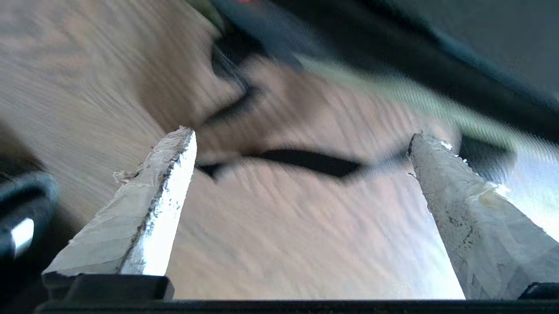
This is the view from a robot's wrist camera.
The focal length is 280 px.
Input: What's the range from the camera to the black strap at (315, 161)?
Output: 288 mm
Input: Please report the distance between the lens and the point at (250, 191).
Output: 317 mm
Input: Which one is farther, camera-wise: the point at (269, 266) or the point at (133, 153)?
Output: the point at (269, 266)
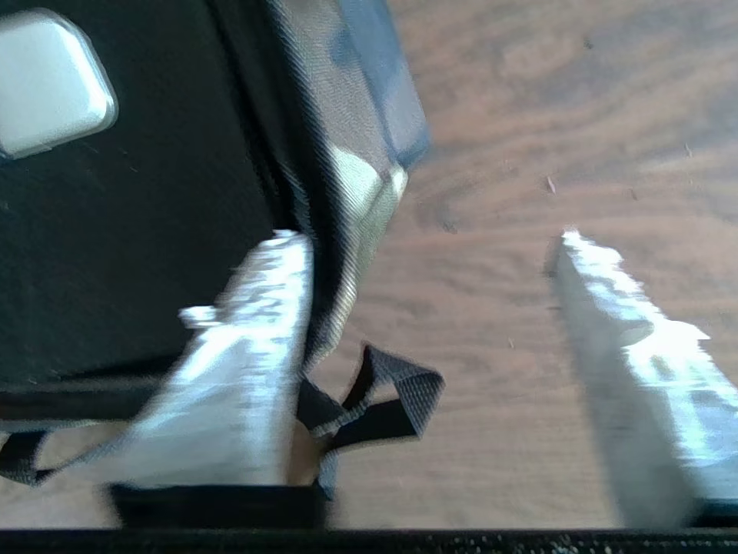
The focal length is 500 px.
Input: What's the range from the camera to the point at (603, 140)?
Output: 261 mm
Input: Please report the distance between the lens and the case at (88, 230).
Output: 143 mm
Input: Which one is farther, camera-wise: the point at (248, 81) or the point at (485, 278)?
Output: the point at (485, 278)
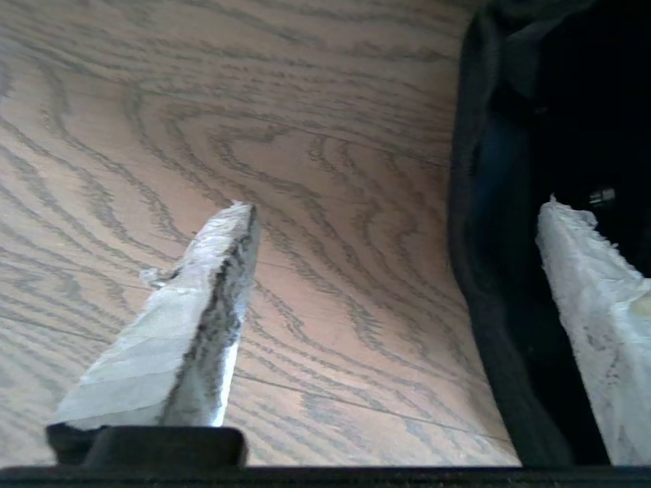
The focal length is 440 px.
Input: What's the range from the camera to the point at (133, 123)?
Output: 203 mm
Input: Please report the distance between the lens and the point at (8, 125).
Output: 210 mm
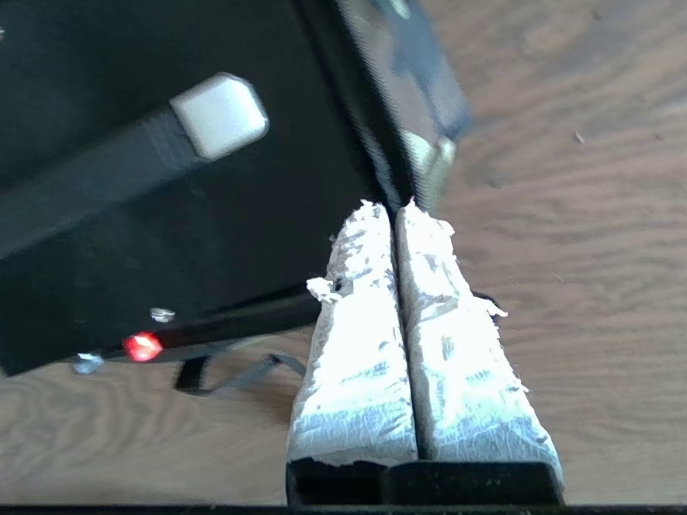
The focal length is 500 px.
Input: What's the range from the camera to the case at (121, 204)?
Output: 237 mm
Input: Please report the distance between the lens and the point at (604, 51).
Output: 297 mm
